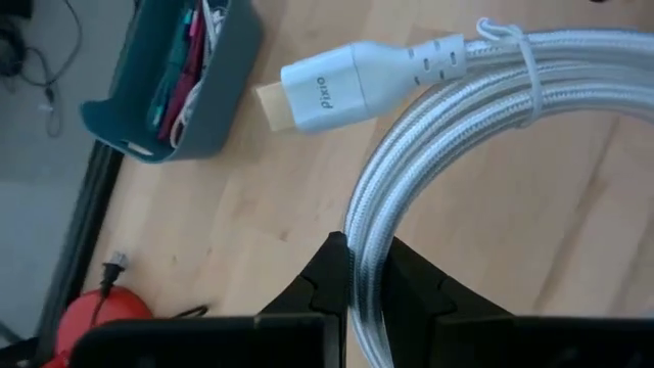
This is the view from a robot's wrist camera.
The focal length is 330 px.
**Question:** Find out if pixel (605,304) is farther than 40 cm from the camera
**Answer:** no

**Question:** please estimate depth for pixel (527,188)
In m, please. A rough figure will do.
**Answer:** 0.29 m

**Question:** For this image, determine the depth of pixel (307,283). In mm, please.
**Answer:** 70 mm

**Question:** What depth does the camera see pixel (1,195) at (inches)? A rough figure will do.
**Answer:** 71 in

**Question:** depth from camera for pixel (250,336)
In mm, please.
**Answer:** 35 mm

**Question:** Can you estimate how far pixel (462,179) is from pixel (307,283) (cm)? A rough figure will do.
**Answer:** 27 cm

